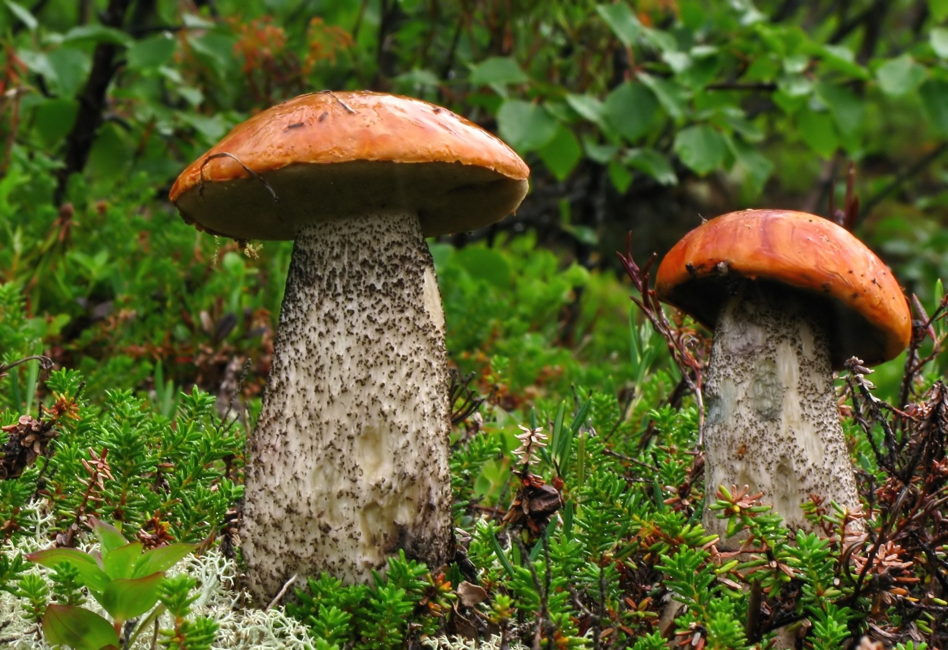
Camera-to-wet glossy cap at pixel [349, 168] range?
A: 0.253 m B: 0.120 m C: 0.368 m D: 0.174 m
C
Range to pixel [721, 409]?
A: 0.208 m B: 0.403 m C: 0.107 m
B
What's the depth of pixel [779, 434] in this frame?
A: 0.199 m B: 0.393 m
B
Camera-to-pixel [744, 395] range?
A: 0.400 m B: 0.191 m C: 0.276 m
A
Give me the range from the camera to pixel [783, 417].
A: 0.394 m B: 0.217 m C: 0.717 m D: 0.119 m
A
